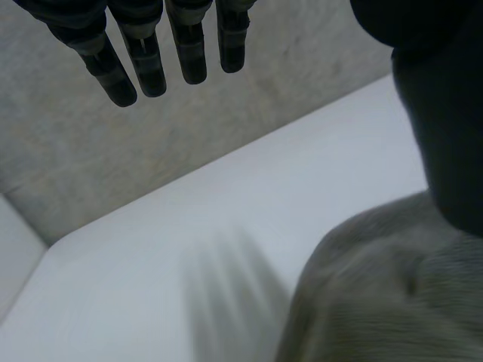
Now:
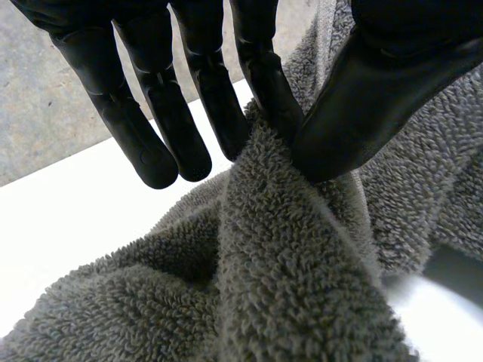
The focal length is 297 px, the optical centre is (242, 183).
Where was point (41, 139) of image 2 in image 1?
[163, 162]
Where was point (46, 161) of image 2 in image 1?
[166, 180]
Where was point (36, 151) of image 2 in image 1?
[159, 172]
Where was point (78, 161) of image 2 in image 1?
[195, 181]
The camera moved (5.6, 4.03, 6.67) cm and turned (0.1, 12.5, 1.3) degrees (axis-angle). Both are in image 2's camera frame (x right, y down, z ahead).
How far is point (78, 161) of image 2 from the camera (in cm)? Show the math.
In image 1: (195, 181)
Lens distortion: small
Without the rotation = (195, 181) rotated by (-0.1, -12.5, -1.3) degrees = (125, 183)
Disparity in x = 125 − 78 = 47 px
Pixels from centre = 125 − 242 = -117 px
Depth = (focal length × move right − pixels from centre × move ahead) / disparity = (297 × 5.6 − (-117) × 6.67) / 47 = (1663.2 − (-780.39)) / 47 = 2443.59 / 47 = 52.0 cm
